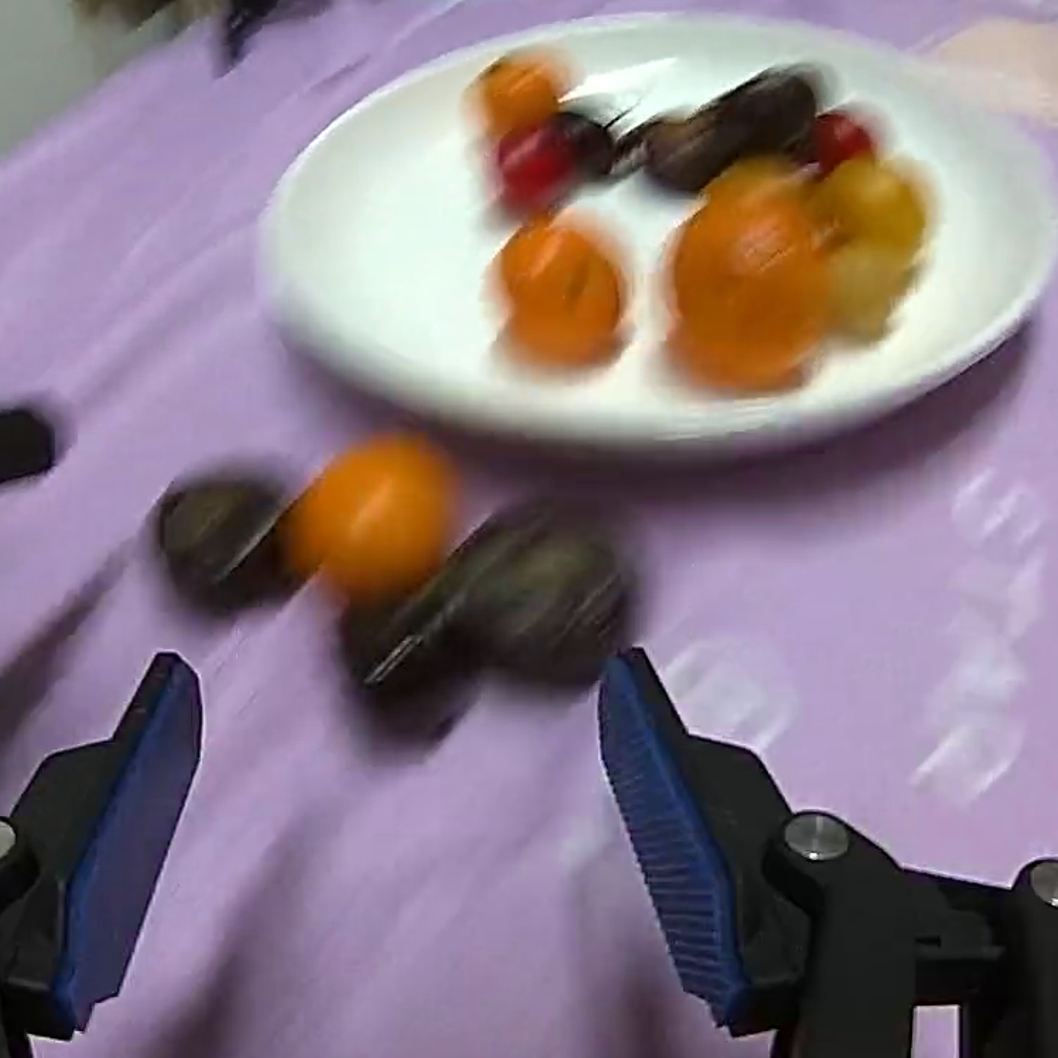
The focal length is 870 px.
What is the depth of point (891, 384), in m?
0.163
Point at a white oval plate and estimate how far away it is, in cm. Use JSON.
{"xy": [382, 231], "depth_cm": 30.1}
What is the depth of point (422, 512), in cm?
18.3
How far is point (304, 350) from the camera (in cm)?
27.6
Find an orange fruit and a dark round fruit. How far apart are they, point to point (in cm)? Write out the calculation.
Orange fruit: at (374, 525), depth ≈ 18.1 cm
Dark round fruit: at (217, 531), depth ≈ 19.7 cm
Gap in the image plane ≈ 3.7 cm
Depth gap = 19.7 - 18.1 = 1.6 cm
Straight-line distance = √(gap in the image plane² + depth gap²) = √(3.7² + 1.6²) = 4.0 cm
